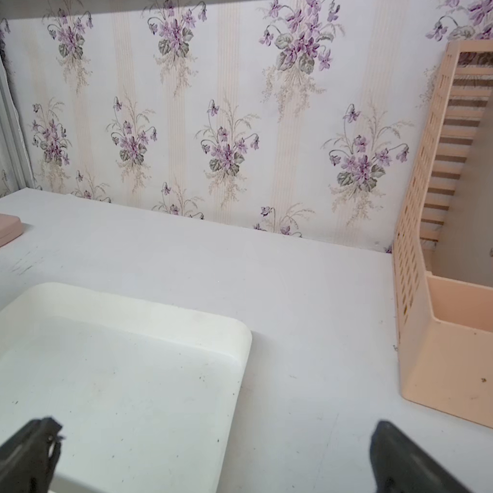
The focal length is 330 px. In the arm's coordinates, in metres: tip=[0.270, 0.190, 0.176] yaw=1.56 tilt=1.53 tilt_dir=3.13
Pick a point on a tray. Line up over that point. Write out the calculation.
Tray: pixel (87, 405)
Going straight down, the gripper lands: below the image
Gap right in the image ≈ -0.114 m
Gap up in the image ≈ 0.142 m
Image right, in the arm's axes = (cos(yaw), sin(yaw)) = (cos(1.56), sin(1.56)) = (0.011, 1.000)
Image up, in the arm's axes = (-sin(yaw), cos(yaw)) = (-1.000, 0.011)
Move = gap right × image right + gap up × image up = -0.114 × (0.011, 1.000) + 0.142 × (-1.000, 0.011) = (-0.143, -0.112) m
New position = tip + move = (0.270, 0.190) + (-0.143, -0.112) = (0.127, 0.078) m
Distance to move = √((-0.143)² + (-0.112)²) = 0.182 m
Lined up before the move (within 0.02 m)? 0.182 ≥ 0.02, so no
